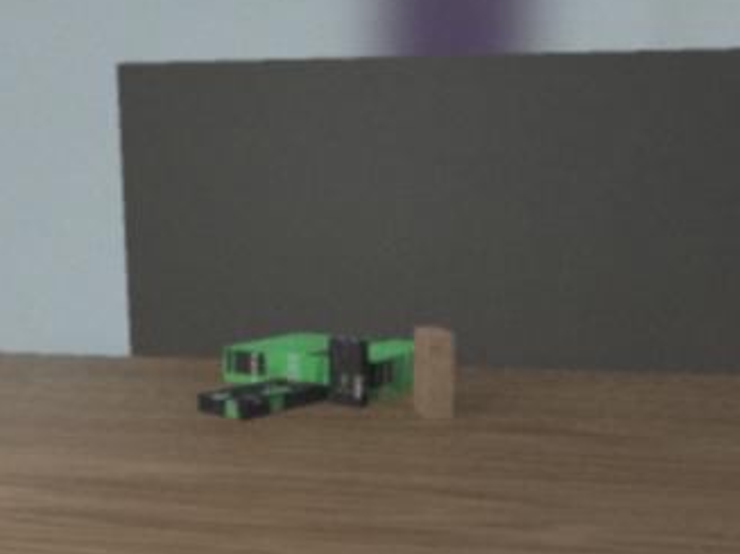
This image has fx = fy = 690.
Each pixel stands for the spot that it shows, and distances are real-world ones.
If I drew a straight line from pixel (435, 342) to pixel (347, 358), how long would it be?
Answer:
approximately 76 millimeters
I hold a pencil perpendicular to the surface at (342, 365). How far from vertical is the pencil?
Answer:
approximately 90 degrees
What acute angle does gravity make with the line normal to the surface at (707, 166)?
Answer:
approximately 90 degrees
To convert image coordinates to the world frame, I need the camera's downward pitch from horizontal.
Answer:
approximately 2 degrees
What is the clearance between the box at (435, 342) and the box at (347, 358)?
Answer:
approximately 33 millimeters
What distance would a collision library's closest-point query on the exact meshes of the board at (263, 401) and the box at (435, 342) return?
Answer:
approximately 69 millimeters
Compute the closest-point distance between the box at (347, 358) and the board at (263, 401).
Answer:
approximately 8 millimeters
